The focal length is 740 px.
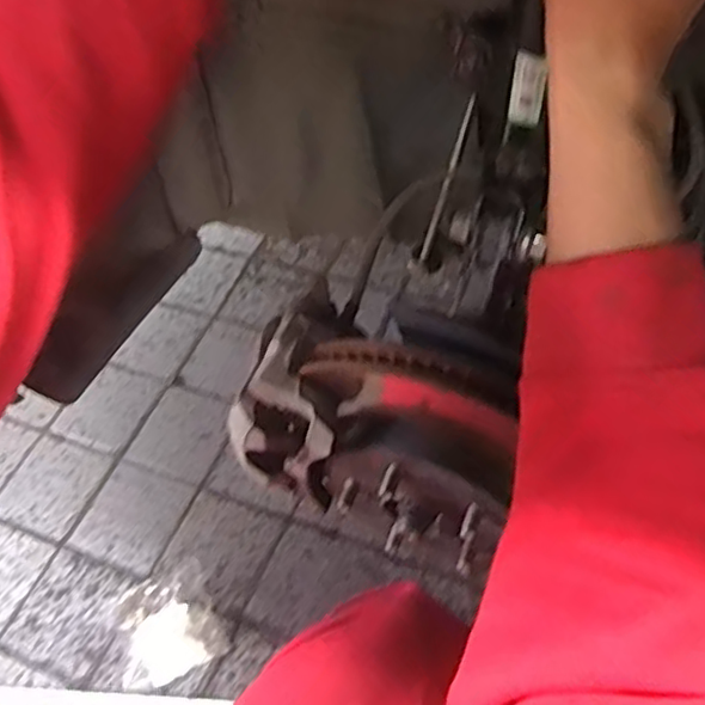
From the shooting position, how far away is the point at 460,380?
49.9cm

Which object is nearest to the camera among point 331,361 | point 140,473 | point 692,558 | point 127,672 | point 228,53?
point 692,558

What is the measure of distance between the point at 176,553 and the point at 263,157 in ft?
1.89

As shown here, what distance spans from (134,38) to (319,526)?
2.848ft

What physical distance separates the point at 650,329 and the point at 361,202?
60.8 cm

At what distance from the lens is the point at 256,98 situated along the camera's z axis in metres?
0.77

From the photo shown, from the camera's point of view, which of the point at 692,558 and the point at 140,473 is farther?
the point at 140,473

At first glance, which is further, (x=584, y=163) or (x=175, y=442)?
(x=175, y=442)

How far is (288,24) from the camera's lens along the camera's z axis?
711 millimetres

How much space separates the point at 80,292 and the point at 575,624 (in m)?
0.65

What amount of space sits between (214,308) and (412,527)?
33.96 inches

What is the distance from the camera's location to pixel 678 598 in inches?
10.75

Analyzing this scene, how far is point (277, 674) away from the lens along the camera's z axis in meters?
0.66

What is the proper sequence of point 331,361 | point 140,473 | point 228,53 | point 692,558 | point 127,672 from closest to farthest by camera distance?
point 692,558 < point 331,361 < point 228,53 < point 127,672 < point 140,473

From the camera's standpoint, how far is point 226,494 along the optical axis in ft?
3.65

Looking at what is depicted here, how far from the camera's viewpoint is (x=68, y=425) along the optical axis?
4.006ft

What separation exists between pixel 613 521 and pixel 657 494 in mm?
20

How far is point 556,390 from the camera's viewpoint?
1.003 feet

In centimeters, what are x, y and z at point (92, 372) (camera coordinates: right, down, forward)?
(-28.4, 2.1, 81.3)

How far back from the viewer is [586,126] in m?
0.29

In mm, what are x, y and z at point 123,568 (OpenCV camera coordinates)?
(-321, 302, 1054)

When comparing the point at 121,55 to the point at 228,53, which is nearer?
the point at 121,55

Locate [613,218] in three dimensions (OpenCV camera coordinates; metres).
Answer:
(0.102, -0.053, 0.287)
